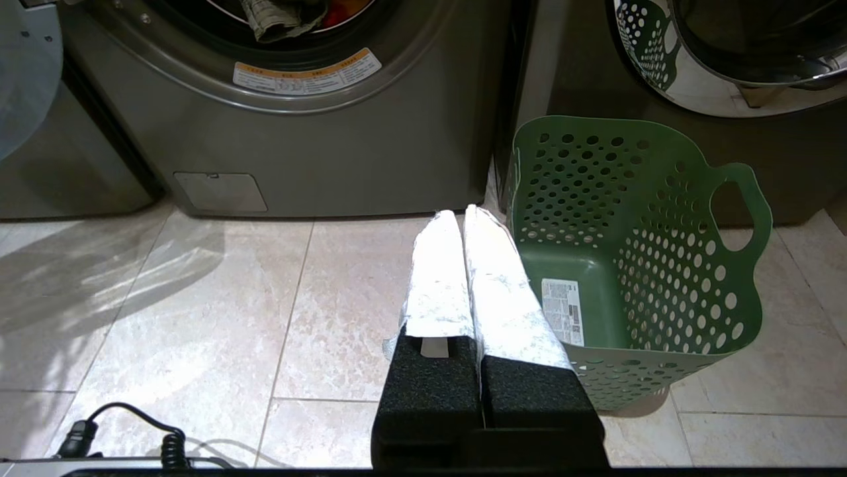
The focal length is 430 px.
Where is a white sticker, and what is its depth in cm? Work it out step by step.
Position in the image: (292, 83)
Endpoints: (234, 83), (381, 66)
Apparent size = sqrt((381 - 234)**2 + (83 - 66)**2) = 148 px
Actual size ~ 24.2 cm
Distance = focal length * actual size / apparent size = 430 * 24.2 / 148 = 70.3 cm
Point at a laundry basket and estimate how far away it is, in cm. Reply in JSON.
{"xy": [613, 181], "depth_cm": 73.2}
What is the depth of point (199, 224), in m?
0.932
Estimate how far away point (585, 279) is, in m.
0.843
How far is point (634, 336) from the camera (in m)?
0.739
